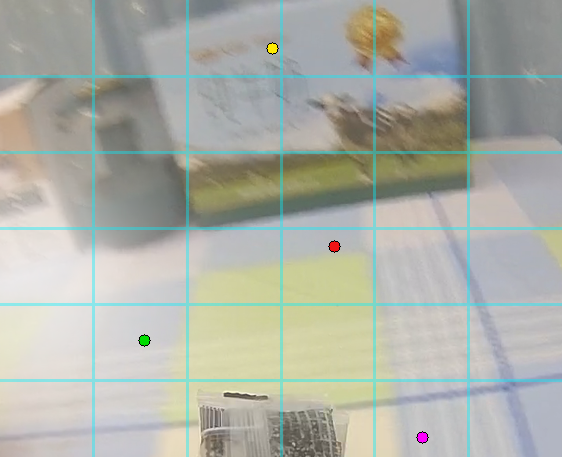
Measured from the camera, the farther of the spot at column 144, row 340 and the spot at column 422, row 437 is the spot at column 144, row 340.
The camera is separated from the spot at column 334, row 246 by 514 millimetres.
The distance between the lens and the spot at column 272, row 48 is 515 millimetres.
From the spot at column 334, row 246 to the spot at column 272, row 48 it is 187 millimetres.
